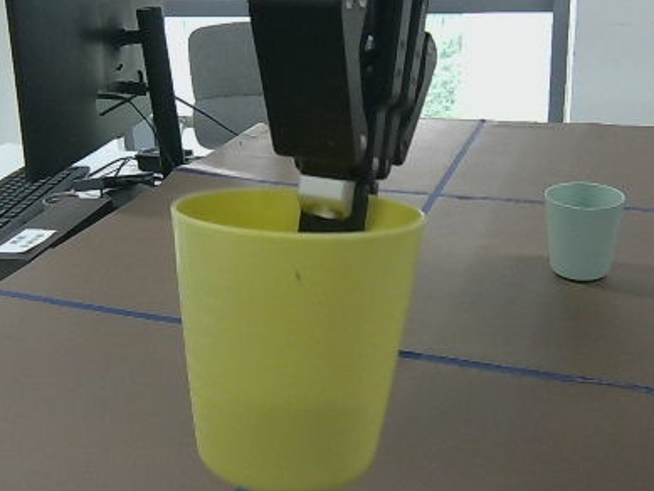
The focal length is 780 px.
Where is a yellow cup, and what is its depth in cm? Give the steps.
Position in the image: (293, 315)
Endpoints: (185, 341), (399, 341)
Size in pixels = 399 - 185 = 214 px
Physical size: about 7.2 cm
Distance from the camera = focal length * physical size / size in pixels = 780 * 7.2 / 214 = 26.2 cm
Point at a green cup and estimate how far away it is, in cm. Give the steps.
Position in the image: (584, 211)
Endpoints: (585, 182), (585, 281)
Size in pixels = 281 - 182 = 99 px
Physical size: about 10.6 cm
Distance from the camera = focal length * physical size / size in pixels = 780 * 10.6 / 99 = 83.5 cm
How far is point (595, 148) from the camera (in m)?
1.199
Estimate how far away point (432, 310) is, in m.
0.751
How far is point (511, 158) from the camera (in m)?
1.172
